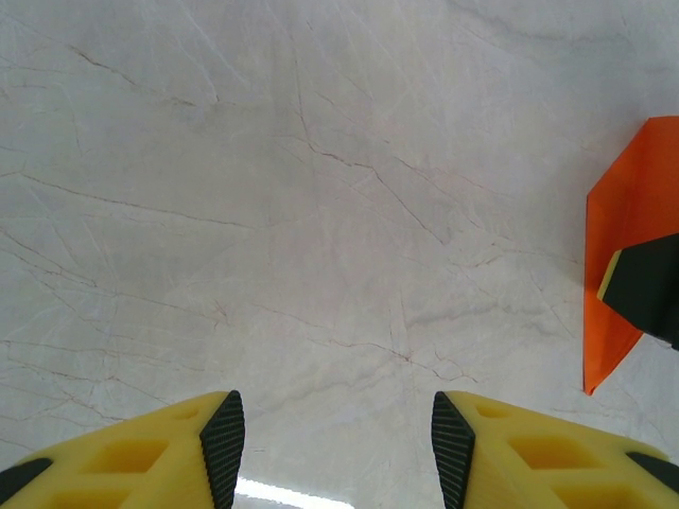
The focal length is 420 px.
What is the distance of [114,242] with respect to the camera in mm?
167

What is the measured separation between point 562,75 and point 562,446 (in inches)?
11.35

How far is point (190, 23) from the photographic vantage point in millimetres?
182

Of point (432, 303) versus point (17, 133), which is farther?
point (432, 303)

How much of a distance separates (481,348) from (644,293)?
0.097 metres

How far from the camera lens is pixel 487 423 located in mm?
72

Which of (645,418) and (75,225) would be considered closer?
(75,225)

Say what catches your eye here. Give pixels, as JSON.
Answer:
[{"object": "plane", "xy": [626, 245]}]

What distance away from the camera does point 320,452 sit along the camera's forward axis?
20.1cm

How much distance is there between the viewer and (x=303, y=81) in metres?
0.203

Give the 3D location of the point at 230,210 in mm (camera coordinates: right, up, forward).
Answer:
(-46, 20, 187)

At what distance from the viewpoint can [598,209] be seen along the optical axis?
0.960 ft

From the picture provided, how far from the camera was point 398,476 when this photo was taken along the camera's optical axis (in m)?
0.219

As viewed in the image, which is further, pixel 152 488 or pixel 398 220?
pixel 398 220

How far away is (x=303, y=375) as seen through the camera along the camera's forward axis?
0.199m

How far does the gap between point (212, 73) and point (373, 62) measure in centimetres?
8.6

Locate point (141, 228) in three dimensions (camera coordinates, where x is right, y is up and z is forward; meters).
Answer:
(-0.079, 0.011, 0.171)

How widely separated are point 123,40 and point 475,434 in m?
0.191
